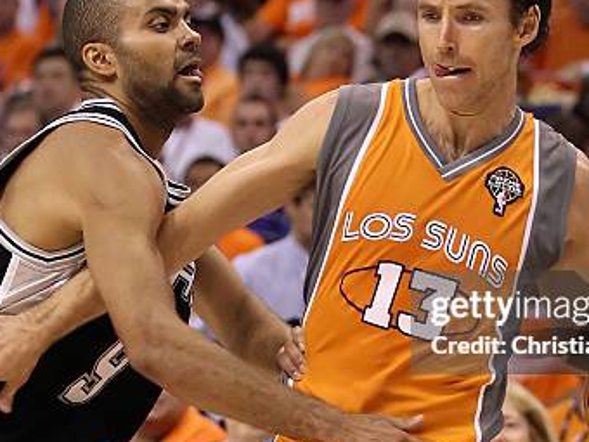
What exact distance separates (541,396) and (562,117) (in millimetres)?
2997

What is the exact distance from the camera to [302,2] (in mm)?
22103

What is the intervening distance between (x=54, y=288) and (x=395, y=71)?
1081 centimetres

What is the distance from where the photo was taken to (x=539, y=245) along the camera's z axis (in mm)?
8013

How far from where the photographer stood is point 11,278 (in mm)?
7891

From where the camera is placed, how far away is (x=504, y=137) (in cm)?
811

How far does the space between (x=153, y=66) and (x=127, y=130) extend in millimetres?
270

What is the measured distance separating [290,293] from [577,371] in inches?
229

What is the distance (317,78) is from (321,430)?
38.7ft

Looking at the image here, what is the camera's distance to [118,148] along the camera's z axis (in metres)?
7.81

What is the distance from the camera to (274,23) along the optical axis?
878 inches

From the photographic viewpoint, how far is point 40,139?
7936mm

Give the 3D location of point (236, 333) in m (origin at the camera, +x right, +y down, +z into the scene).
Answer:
(-0.14, 0.27, 8.89)

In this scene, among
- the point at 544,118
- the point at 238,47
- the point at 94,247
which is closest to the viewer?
the point at 94,247

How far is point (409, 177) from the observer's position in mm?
7944

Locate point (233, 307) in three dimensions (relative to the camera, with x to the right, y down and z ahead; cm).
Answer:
(-15, 21, 889)

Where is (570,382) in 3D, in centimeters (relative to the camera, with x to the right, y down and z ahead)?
(103, 60, 1388)

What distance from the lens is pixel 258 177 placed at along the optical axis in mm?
7871

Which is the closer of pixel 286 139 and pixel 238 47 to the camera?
pixel 286 139

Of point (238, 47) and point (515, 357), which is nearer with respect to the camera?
point (515, 357)

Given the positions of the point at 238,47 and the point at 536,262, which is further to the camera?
the point at 238,47

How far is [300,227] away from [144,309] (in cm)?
747

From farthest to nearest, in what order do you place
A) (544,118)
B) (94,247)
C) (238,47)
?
(238,47) → (544,118) → (94,247)
